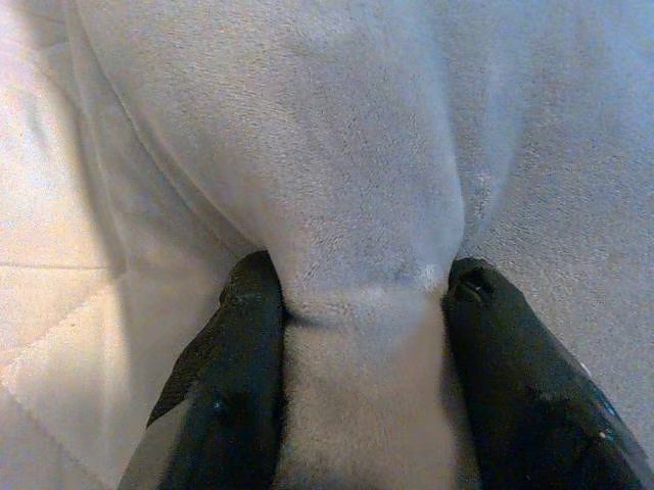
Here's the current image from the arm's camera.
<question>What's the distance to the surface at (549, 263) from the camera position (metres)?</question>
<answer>0.099 m</answer>
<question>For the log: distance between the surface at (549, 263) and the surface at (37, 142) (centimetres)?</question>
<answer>16.3 cm</answer>
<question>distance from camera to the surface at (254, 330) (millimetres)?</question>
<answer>69 mm</answer>
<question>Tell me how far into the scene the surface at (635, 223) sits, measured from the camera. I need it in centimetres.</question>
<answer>9.6 cm</answer>
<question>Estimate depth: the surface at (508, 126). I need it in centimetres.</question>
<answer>9.3 cm</answer>
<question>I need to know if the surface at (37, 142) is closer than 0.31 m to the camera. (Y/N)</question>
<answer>Y</answer>
